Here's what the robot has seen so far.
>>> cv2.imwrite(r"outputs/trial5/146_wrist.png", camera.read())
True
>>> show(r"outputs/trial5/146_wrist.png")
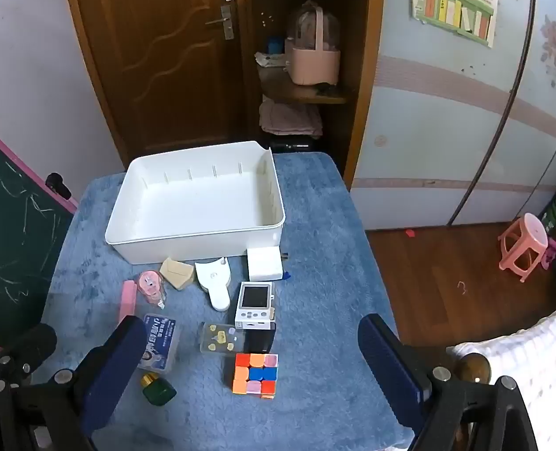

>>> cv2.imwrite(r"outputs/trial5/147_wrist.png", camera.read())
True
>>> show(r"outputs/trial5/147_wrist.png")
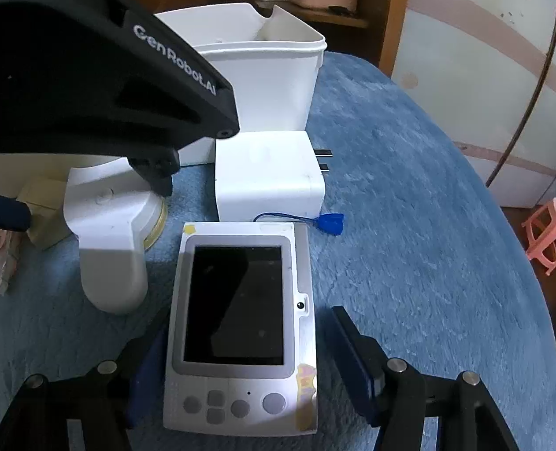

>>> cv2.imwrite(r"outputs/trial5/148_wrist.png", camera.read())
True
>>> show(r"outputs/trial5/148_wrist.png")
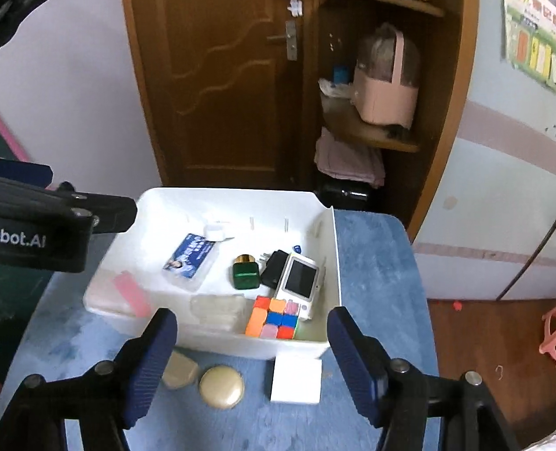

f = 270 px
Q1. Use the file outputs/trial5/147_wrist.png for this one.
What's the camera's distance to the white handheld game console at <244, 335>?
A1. 91 millimetres

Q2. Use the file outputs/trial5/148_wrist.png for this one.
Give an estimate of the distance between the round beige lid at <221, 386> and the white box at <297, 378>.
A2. 87 millimetres

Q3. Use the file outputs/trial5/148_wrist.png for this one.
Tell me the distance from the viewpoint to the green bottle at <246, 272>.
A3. 364 millimetres

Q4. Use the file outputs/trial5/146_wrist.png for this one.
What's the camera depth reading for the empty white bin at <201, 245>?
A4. 428 millimetres

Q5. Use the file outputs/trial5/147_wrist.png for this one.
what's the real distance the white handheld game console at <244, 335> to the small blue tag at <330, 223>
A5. 77 millimetres

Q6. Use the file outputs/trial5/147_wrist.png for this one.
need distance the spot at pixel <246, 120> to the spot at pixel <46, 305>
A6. 158 millimetres

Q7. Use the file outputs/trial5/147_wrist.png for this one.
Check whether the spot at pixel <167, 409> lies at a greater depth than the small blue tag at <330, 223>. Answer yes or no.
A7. no

